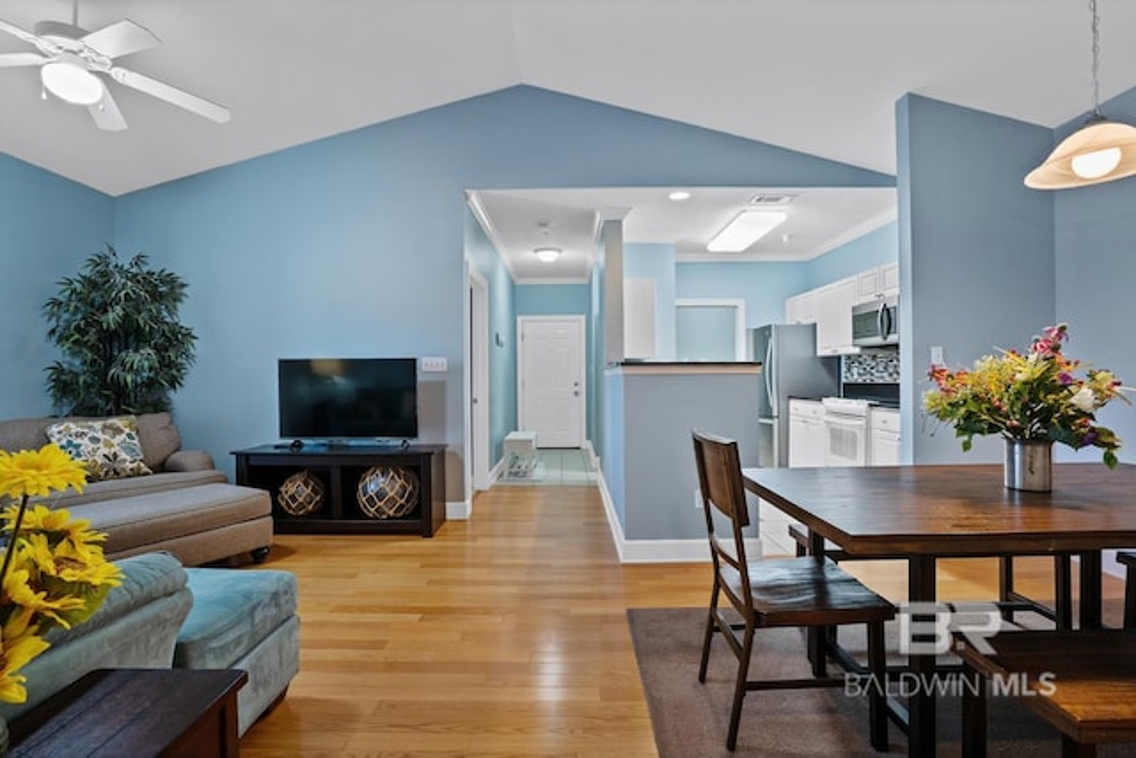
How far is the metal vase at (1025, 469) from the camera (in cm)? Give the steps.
Edges: (1028, 440), (1028, 492)
Physical size ~ 16.1 cm
Size in the image = 492 - 440 = 52 px
Focal length ~ 580 px
Depth = focal length * physical size / size in the image = 580 * 16.1 / 52 = 179.6 cm
